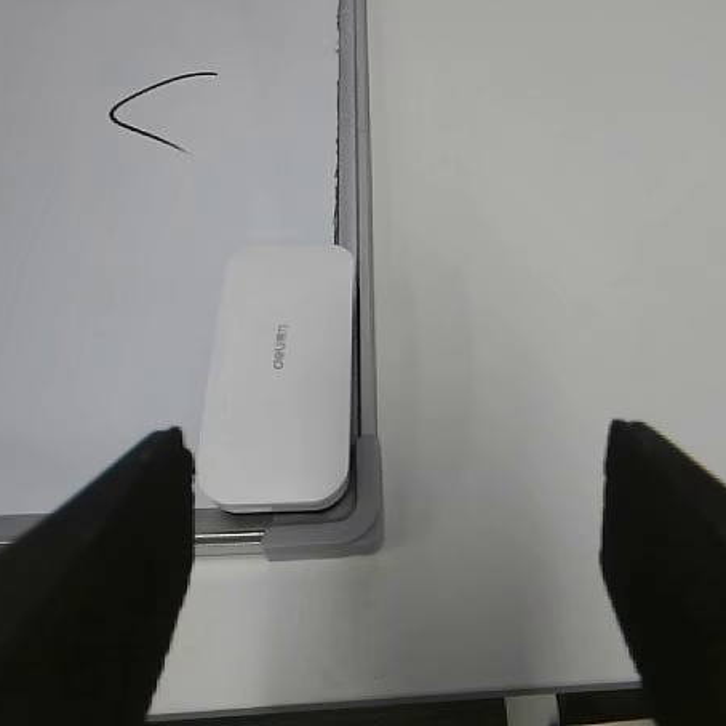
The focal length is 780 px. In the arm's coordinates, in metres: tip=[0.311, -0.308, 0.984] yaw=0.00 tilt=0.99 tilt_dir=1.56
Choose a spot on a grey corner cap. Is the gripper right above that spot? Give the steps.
Grey corner cap: pixel (346, 525)
Spot straight below the gripper: (378, 676)
Offset right in the image ≈ -0.013 m
Offset up in the image ≈ 0.053 m
Image right, in the arm's axes = (cos(yaw), sin(yaw)) = (cos(0.00), sin(0.00)) = (1.000, 0.000)
Image up, in the arm's axes = (-sin(yaw), cos(yaw)) = (0.000, 1.000)
Move = offset right · image right + offset up · image up = -0.013 · (1.000, 0.000) + 0.053 · (0.000, 1.000) = (-0.013, 0.053) m
New position = tip + move = (0.311, -0.308) + (-0.013, 0.053) = (0.298, -0.255) m
Length of the move = √((-0.013)² + 0.053²) = 0.055 m
Lined up (within 0.02 m)? 0.055 ≥ 0.02, so no
